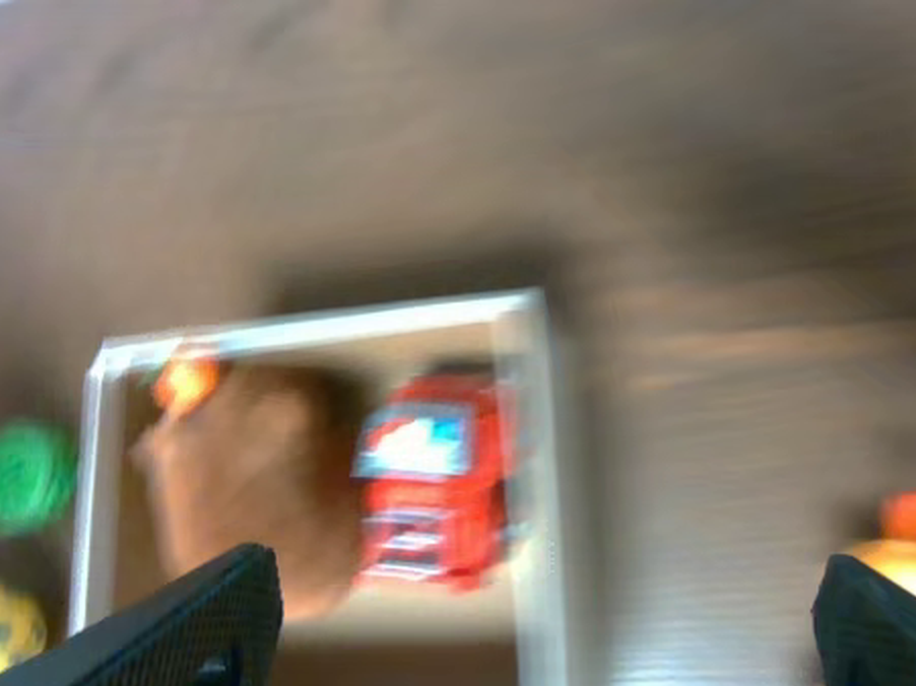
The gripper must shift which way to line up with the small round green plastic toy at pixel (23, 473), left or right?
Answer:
Left.
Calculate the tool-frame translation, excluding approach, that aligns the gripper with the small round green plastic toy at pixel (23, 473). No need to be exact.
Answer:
Left 30 cm / down 14 cm.
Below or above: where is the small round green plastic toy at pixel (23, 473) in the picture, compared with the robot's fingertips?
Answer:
Above.
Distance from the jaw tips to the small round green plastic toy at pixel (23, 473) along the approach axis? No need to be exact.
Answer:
About 24 cm.
